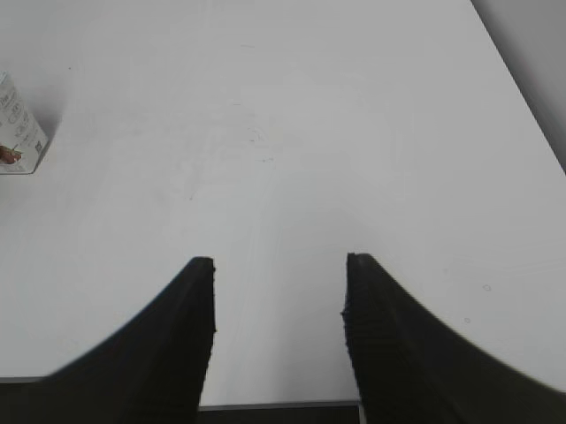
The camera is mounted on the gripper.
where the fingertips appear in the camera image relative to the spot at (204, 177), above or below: below
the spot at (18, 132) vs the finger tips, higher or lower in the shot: higher
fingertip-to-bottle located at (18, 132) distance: 15.9 inches
